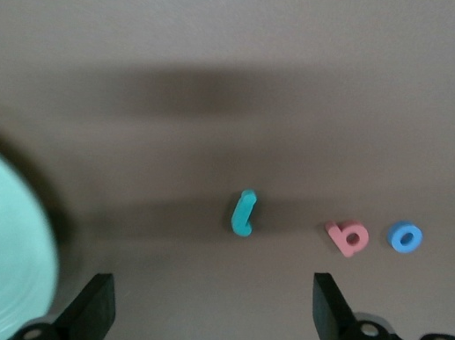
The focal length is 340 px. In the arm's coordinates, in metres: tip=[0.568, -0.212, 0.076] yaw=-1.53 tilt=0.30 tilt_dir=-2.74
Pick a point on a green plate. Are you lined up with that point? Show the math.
Green plate: pixel (3, 242)
Going straight down, the gripper lands at: (208, 200)
Error right in the picture ≈ -0.136 m
Error up in the picture ≈ -0.016 m
Picture right, in the arm's axes = (cos(yaw), sin(yaw)) = (cos(-1.53), sin(-1.53)) = (0.041, -0.999)
Picture up, in the arm's axes = (-sin(yaw), cos(yaw)) = (0.999, 0.041)
Move = error right · picture right + error up · picture up = -0.136 · (0.041, -0.999) + (-0.016) · (0.999, 0.041) = (-0.022, 0.135) m
Target = tip + move = (0.568, -0.212) + (-0.022, 0.135) = (0.546, -0.077) m
Distance to move = √((-0.022)² + 0.135²) = 0.137 m
Lined up (within 0.02 m)? 0.137 ≥ 0.02, so no
